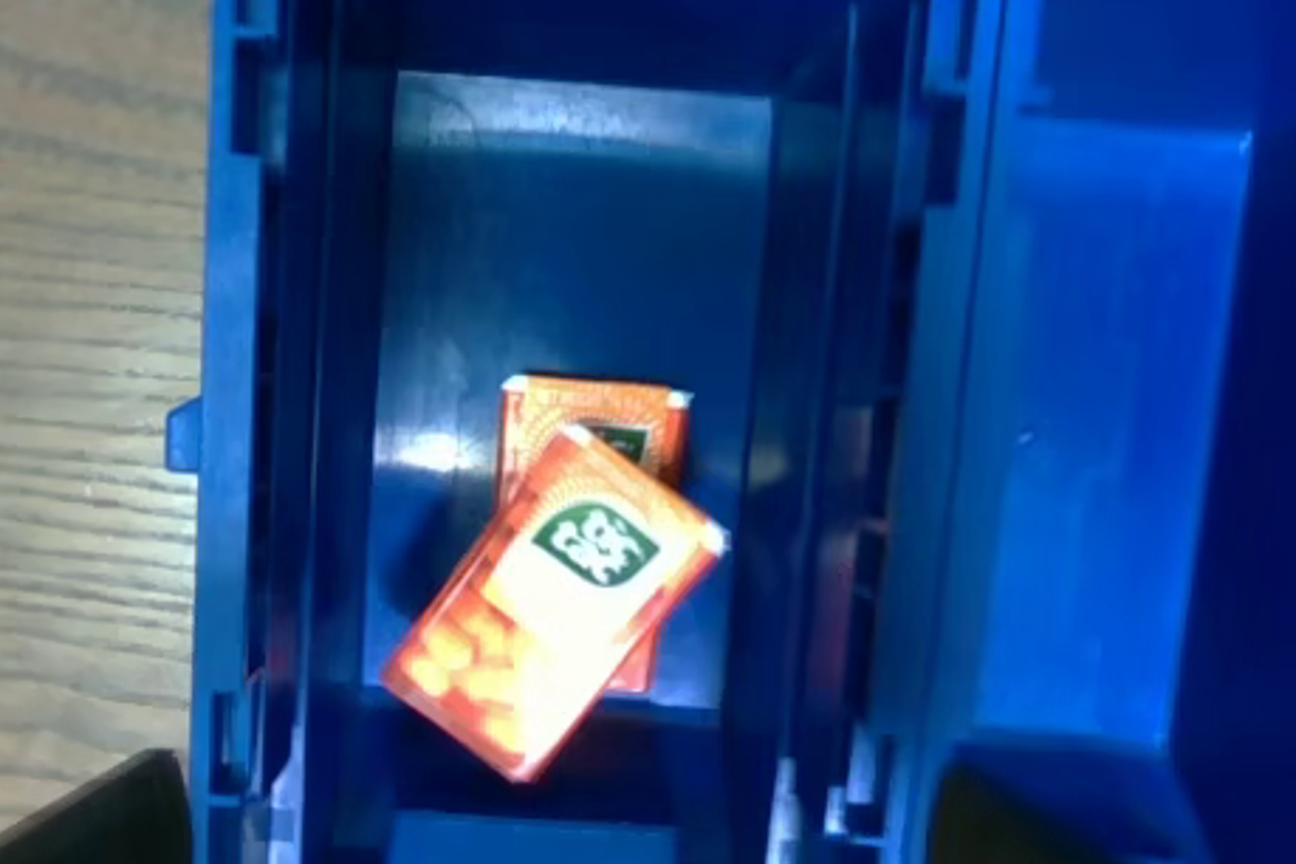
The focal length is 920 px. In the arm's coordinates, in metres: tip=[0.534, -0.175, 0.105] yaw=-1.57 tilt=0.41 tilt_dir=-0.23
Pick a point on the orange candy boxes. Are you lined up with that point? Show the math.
Orange candy boxes: at (557, 614)
Where the gripper would land: (528, 667)
Error right in the image ≈ 0.005 m
Error up in the image ≈ 0.008 m
Image right, in the arm's axes = (cos(yaw), sin(yaw)) = (cos(-1.57), sin(-1.57)) = (0.001, -1.000)
Image up, in the arm's axes = (-sin(yaw), cos(yaw)) = (1.000, 0.001)
Move = error right · image right + error up · image up = 0.005 · (0.001, -1.000) + 0.008 · (1.000, 0.001) = (0.008, -0.005) m
Goal = tip + move = (0.534, -0.175) + (0.008, -0.005) = (0.542, -0.180) m
Distance to move = √(0.008² + (-0.005)²) = 0.009 m
Lined up (within 0.02 m)? 0.009 < 0.02, so yes
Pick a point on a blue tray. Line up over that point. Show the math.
Blue tray: at (247, 391)
Where the gripper would land: (528, 667)
Error right in the image ≈ -0.035 m
Error up in the image ≈ 0.044 m
Image right, in the arm's axes = (cos(yaw), sin(yaw)) = (cos(-1.57), sin(-1.57)) = (0.001, -1.000)
Image up, in the arm's axes = (-sin(yaw), cos(yaw)) = (1.000, 0.001)
Move = error right · image right + error up · image up = -0.035 · (0.001, -1.000) + 0.044 · (1.000, 0.001) = (0.044, 0.035) m
Goal = tip + move = (0.534, -0.175) + (0.044, 0.035) = (0.578, -0.140) m
Distance to move = √(0.044² + 0.035²) = 0.056 m
Lined up already (within 0.02 m)? 0.056 ≥ 0.02, so no
